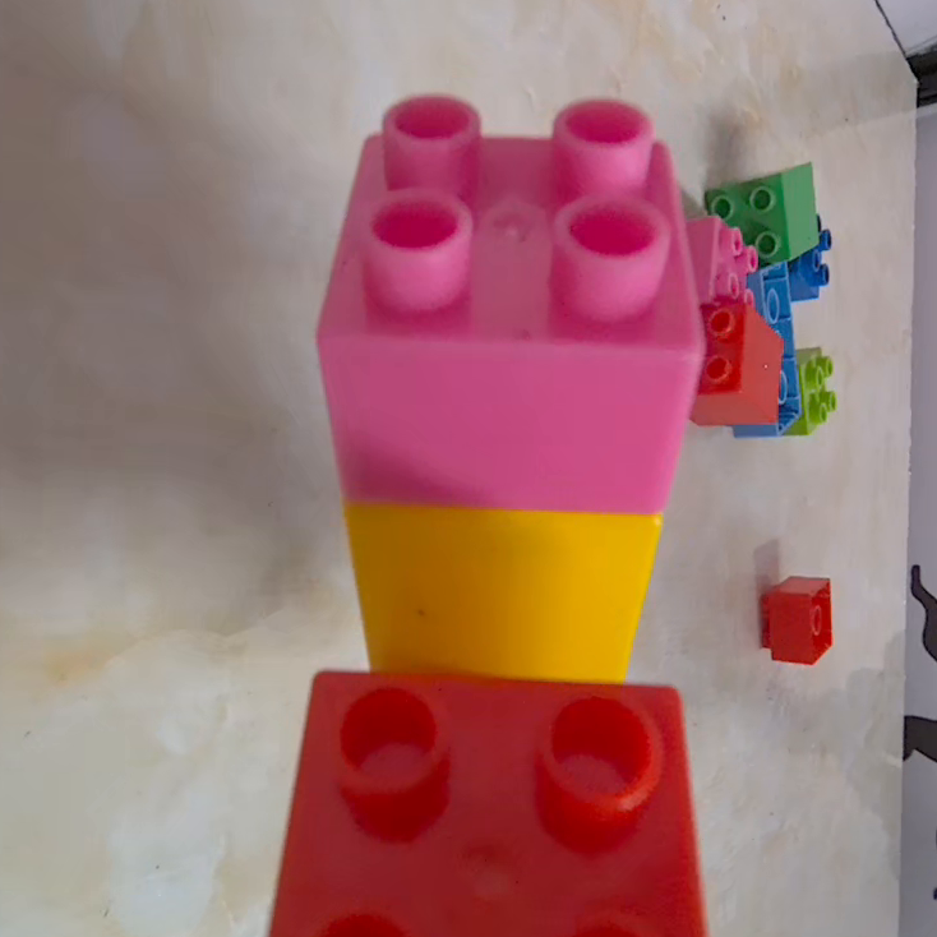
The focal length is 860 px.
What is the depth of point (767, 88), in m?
0.408
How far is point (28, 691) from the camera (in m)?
0.143
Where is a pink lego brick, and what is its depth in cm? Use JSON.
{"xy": [507, 337], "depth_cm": 6.8}
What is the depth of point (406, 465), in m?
0.077
